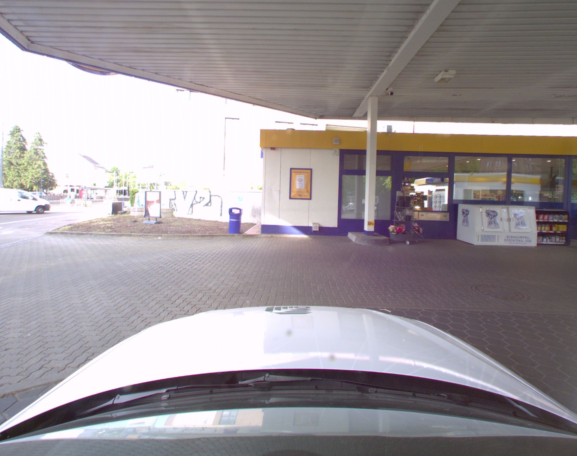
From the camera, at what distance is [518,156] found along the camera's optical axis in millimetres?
9054

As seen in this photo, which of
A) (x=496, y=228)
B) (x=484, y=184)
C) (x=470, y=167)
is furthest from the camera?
(x=484, y=184)

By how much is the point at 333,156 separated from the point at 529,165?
887 cm

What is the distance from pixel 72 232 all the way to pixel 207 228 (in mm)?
5429

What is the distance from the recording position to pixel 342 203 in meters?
9.40

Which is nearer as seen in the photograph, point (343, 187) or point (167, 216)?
point (343, 187)

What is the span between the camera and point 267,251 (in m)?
7.27

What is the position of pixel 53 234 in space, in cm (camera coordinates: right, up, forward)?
(-949, -23, 1102)

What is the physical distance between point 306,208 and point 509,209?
242 inches

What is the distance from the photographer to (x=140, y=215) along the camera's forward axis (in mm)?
18897

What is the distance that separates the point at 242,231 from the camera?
34.1 ft

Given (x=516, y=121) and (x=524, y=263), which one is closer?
(x=524, y=263)

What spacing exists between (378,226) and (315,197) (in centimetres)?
233

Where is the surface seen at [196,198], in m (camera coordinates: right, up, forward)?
(-5.79, 1.83, 17.07)

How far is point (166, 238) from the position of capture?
9.53 metres

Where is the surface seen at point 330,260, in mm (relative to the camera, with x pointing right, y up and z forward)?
(976, -723, 6529)

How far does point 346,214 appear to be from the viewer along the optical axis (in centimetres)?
944

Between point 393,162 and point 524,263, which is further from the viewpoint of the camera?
point 393,162

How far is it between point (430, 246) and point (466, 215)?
1.95m

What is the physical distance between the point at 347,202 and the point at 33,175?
79735mm

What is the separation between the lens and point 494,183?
13692mm

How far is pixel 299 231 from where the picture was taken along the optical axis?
31.1 feet

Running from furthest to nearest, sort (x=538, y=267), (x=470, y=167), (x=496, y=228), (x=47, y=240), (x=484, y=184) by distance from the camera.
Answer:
(x=484, y=184) → (x=470, y=167) → (x=47, y=240) → (x=496, y=228) → (x=538, y=267)
